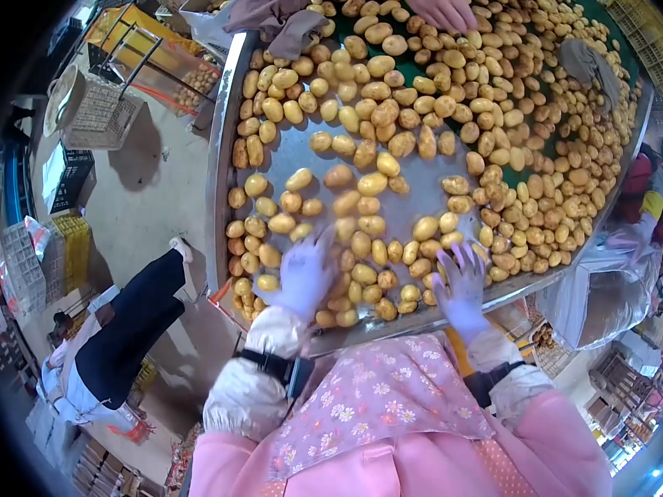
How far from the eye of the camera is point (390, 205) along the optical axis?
0.49 meters

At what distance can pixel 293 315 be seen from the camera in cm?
37.5

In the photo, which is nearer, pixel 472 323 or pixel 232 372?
pixel 232 372

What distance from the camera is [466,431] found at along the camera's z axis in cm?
17.4

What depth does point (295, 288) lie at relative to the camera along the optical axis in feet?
1.33

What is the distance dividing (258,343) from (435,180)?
44.3cm

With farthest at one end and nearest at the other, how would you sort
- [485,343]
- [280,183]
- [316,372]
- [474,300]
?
[280,183] → [316,372] → [474,300] → [485,343]

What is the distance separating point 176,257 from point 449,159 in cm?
130.6

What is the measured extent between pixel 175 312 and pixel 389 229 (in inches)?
52.30

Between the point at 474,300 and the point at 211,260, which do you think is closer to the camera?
the point at 474,300

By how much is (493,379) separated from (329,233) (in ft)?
1.29

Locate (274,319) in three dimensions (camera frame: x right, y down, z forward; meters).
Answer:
(-0.086, 0.104, 0.362)

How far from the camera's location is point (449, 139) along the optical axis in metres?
0.42

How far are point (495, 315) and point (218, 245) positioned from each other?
1179 millimetres

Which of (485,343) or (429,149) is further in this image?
(429,149)

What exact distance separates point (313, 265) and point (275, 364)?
0.17 metres

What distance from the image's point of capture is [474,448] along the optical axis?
151 millimetres

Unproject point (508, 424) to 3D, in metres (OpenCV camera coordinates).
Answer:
(0.270, 0.279, 0.255)

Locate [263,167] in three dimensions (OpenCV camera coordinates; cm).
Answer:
(-14.0, -16.2, 48.3)

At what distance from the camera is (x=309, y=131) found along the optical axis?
17.94 inches

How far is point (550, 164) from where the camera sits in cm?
40.9

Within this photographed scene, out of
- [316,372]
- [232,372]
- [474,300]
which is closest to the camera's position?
[232,372]

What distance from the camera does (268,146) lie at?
46.8 centimetres
